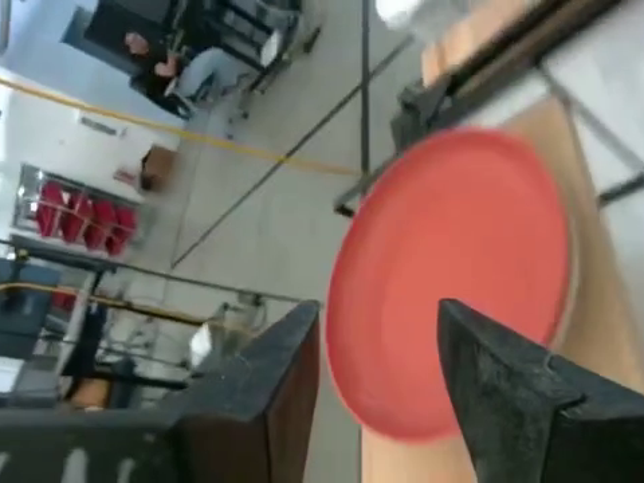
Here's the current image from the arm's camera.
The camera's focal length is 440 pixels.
Operator: Let me know the depth of pixel (x=329, y=458). (in feet)
Robot: 5.7
Operator: Camera-to-pixel (x=231, y=199) range, in feet?
Robot: 12.5
Operator: What's the z-distance of pixel (x=277, y=130) from the camera, in feet?
Robot: 11.2
Operator: How far is pixel (x=126, y=281) from me, looking through this camera, in feet?
Robot: 14.4
Operator: Determine the distance from pixel (x=310, y=67) to pixel (x=23, y=368). (in feet)
Robot: 8.7
Operator: camera to pixel (x=310, y=67) distance pls
(in feet)
Robot: 10.9
Operator: how far pixel (x=231, y=199) from pixel (x=467, y=124)
(in feet)
Robot: 11.2
